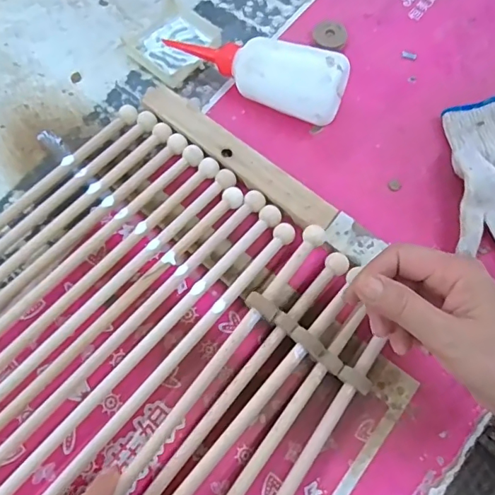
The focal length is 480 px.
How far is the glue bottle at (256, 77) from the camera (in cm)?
44.8
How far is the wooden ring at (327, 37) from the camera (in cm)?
48.4
